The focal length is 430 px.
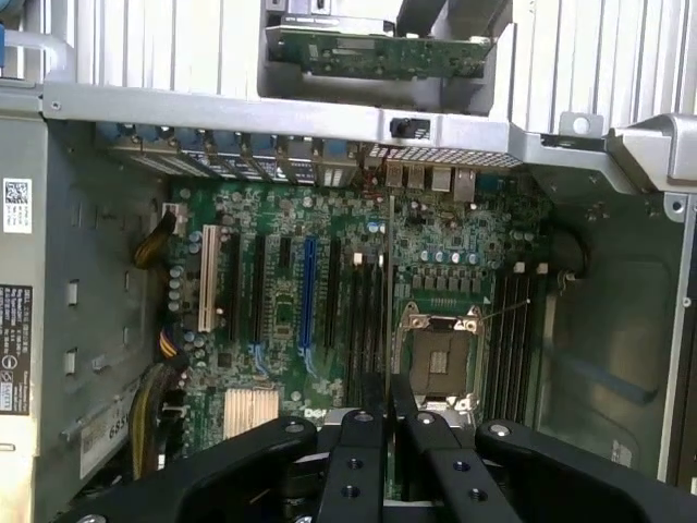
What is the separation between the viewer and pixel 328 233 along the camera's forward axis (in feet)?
1.182

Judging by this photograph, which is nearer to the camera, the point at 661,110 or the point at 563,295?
the point at 563,295

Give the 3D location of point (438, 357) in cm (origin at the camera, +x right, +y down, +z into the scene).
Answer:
(7.8, 7.9, 37.1)

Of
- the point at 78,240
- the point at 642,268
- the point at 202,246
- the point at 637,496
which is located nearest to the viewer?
the point at 637,496

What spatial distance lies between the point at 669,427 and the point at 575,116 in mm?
181

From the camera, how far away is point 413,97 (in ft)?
1.226

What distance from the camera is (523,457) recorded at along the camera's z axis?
94 mm

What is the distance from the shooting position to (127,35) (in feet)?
1.169

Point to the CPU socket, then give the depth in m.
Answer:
(441, 360), 0.371 m

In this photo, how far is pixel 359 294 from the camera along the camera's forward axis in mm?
361

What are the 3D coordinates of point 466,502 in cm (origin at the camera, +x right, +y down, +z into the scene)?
(2.0, 4.0, 7.2)

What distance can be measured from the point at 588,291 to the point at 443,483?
11.59 inches

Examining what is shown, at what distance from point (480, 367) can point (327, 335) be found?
0.138m

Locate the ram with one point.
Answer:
(390, 284)

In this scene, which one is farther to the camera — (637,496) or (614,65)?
(614,65)

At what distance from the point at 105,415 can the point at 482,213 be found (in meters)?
0.323

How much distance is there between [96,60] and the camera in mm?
355

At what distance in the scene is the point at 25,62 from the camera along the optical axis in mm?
350

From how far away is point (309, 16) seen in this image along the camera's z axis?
29.2cm
